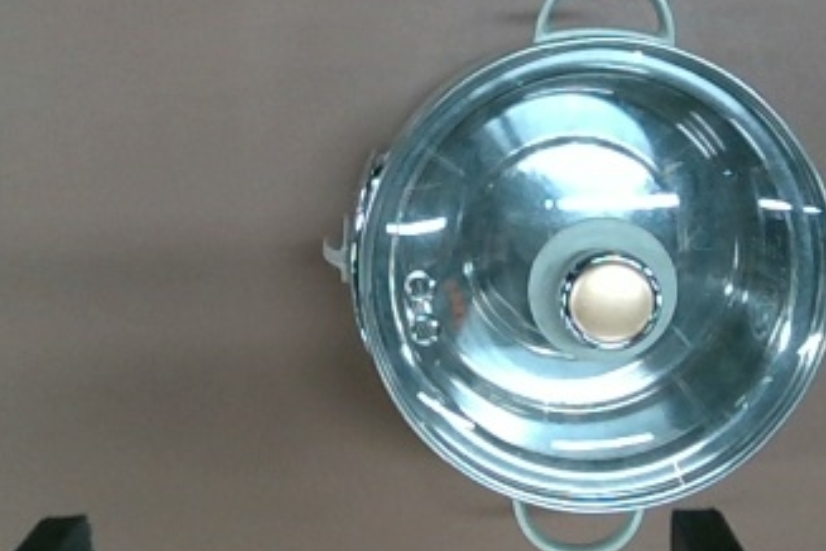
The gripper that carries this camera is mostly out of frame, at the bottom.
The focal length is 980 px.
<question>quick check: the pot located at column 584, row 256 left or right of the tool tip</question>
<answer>right</answer>
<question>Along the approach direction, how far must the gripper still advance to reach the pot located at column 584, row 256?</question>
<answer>approximately 295 millimeters</answer>
